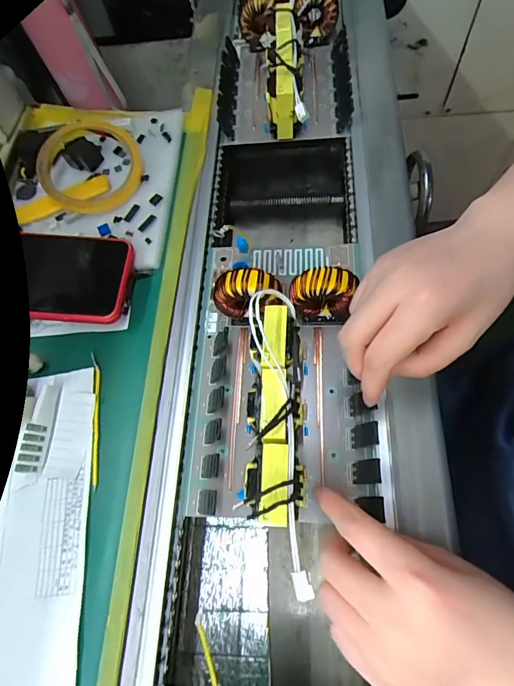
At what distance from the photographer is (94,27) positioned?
695 mm

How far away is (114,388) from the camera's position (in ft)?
0.996

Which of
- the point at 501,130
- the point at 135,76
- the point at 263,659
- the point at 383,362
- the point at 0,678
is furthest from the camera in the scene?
the point at 501,130

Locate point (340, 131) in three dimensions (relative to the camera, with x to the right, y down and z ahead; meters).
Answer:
(0.083, -0.211, 0.391)

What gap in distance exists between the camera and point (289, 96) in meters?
0.354

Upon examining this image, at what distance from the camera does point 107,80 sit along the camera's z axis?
0.483m

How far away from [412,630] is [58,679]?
0.692 ft

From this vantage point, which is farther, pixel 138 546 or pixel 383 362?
pixel 138 546

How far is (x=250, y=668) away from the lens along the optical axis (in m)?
0.310

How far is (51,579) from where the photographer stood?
25.5 cm

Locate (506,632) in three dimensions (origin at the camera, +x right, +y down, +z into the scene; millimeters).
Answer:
(107, 124, 168)

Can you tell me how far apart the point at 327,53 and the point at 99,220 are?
1.054 feet

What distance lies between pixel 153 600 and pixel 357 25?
678mm

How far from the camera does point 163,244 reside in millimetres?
341

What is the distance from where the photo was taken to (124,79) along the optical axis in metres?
0.629

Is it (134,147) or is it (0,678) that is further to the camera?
(134,147)

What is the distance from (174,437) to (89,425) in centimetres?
6.5

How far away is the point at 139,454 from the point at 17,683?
0.480ft

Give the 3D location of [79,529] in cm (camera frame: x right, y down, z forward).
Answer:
(-12.0, 12.6, 26.4)

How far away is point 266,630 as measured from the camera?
323mm

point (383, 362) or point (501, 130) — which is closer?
point (383, 362)

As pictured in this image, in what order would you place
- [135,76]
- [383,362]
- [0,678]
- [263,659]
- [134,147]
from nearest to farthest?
[383,362], [0,678], [263,659], [134,147], [135,76]

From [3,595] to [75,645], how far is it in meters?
0.060
